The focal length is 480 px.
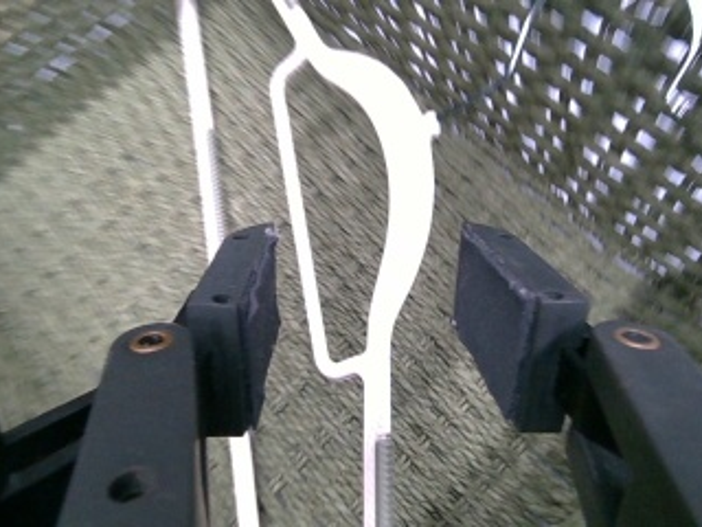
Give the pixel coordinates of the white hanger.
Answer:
(389, 187)

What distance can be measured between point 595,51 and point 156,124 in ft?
0.747

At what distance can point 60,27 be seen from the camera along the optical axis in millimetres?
278

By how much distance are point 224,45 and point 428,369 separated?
226 mm

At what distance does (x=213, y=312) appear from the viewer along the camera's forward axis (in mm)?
77

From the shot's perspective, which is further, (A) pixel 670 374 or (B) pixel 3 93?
(B) pixel 3 93

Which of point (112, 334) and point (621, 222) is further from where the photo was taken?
point (112, 334)

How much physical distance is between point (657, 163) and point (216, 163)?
0.682ft

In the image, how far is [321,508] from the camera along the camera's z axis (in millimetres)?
206

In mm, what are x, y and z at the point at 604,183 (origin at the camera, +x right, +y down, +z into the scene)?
(107, -34, 204)

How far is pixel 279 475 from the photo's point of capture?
211 millimetres

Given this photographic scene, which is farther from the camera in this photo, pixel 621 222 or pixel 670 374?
pixel 621 222

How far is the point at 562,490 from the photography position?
0.200 m

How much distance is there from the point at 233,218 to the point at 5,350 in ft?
0.419

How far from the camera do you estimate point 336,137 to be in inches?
10.29

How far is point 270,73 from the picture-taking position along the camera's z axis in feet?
0.917

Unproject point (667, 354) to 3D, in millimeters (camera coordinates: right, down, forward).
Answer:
(46, 13, 70)

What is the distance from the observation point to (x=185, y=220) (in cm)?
25.4
